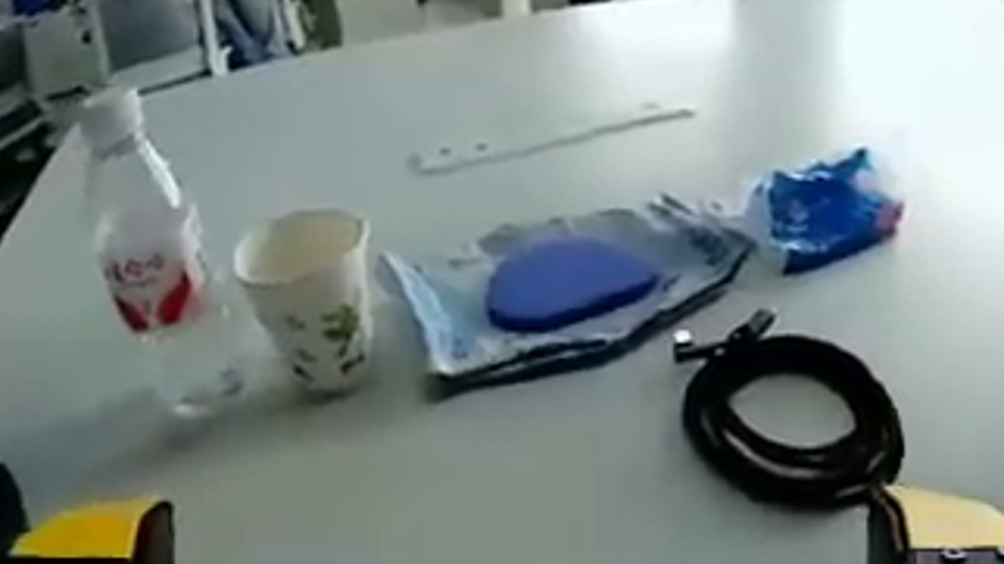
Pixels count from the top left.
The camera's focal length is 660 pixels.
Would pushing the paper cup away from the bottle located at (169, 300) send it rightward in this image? yes
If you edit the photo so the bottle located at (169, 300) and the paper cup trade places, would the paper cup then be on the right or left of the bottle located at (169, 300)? left
